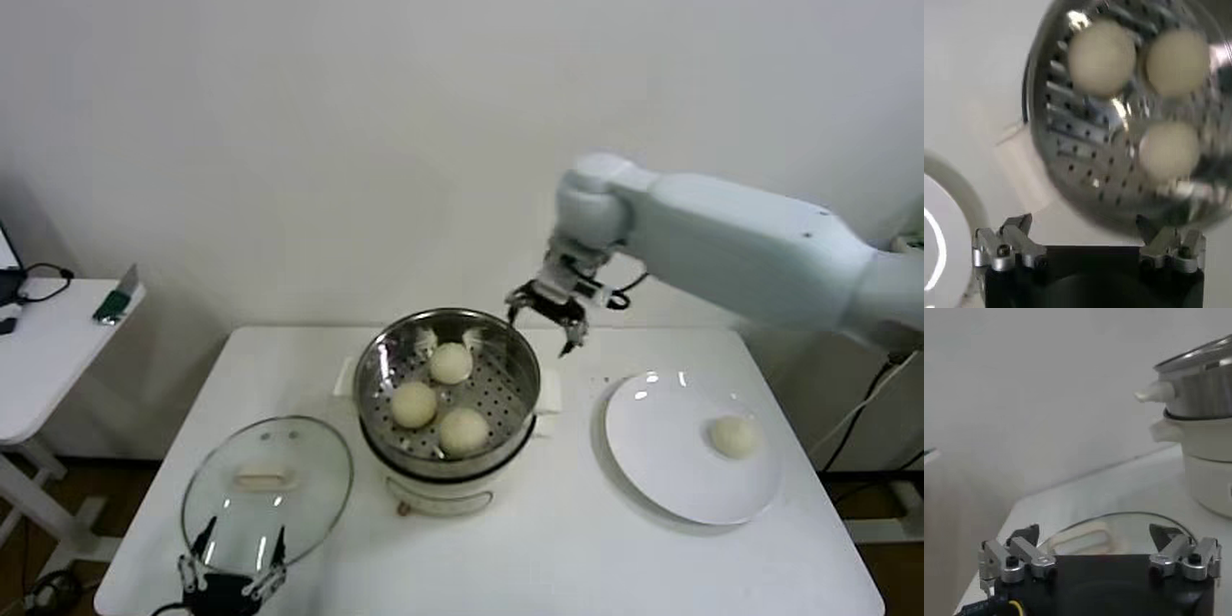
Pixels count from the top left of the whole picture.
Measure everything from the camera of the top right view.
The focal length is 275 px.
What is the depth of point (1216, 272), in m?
0.601
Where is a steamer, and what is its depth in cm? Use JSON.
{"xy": [1077, 125], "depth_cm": 32.9}
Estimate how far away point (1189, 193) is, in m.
0.361
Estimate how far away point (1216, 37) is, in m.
0.349
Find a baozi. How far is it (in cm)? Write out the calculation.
Position in the image: (1168, 150)
Opposite edges: (1139, 159), (1199, 142)
Size in the image = √((1199 - 1139)² + (159 - 142)²) = 62 px
Real size ≈ 7.3 cm
Distance from the camera = focal length × real size / size in the image = 275 × 7.3 / 62 = 32.4 cm
